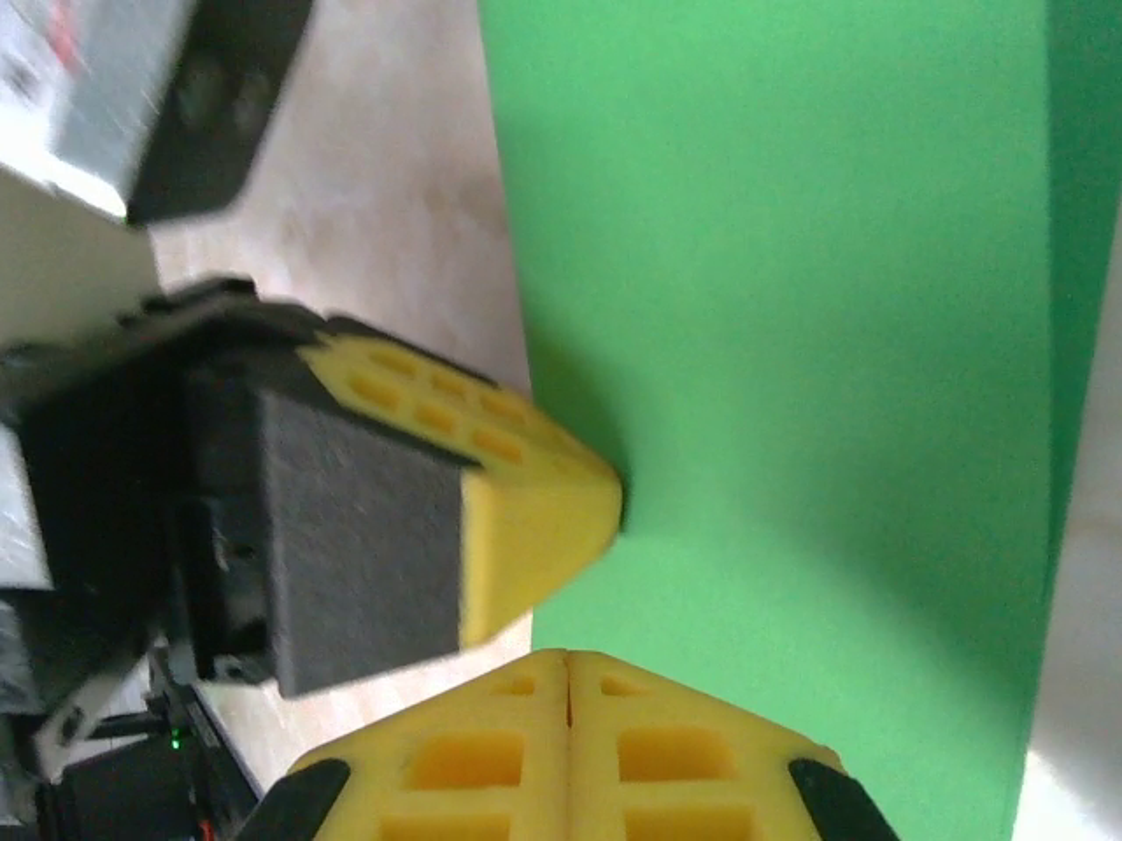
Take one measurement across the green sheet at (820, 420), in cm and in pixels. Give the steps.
True span ≈ 9.2 cm
Endpoints: (561, 420), (1077, 420)
Span in the image = 1077 - 561 = 516 px
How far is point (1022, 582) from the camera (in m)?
0.089
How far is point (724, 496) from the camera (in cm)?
12.2
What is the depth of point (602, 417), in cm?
14.2
